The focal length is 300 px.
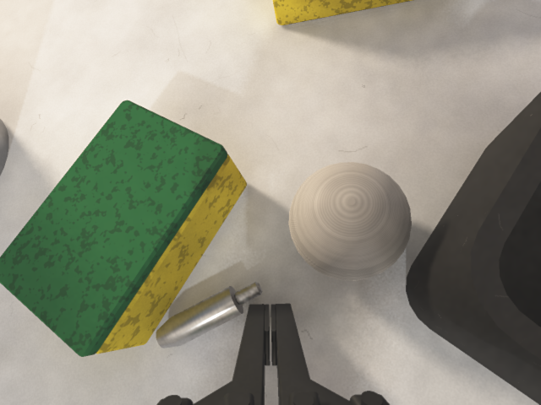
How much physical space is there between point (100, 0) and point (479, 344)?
28.6cm

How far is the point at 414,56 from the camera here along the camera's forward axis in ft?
0.507

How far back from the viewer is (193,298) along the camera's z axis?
0.440ft

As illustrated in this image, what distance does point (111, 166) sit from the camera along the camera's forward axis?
0.393ft

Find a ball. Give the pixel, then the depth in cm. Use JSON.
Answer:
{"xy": [350, 221], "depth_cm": 9.1}

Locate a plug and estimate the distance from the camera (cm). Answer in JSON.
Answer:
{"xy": [205, 315], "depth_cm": 11.9}

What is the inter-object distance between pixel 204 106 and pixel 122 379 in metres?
0.136

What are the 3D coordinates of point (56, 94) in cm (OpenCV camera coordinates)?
(-13.5, -6.8, 19.2)

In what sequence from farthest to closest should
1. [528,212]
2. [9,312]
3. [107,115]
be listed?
[107,115] > [9,312] > [528,212]

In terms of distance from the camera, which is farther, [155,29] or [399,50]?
[155,29]

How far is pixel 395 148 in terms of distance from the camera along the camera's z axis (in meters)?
0.140

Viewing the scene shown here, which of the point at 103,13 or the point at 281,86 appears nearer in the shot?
the point at 281,86

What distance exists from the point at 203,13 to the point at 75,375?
0.207m

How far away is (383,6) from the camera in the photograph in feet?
0.553

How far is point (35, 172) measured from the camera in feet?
0.570

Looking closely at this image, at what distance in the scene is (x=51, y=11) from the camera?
0.221 metres

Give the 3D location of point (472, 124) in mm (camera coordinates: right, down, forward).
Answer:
(91, -35, 138)

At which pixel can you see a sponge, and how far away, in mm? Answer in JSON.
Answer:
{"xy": [122, 231], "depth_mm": 109}

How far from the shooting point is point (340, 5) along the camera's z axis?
16.5 centimetres

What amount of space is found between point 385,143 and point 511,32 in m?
0.086
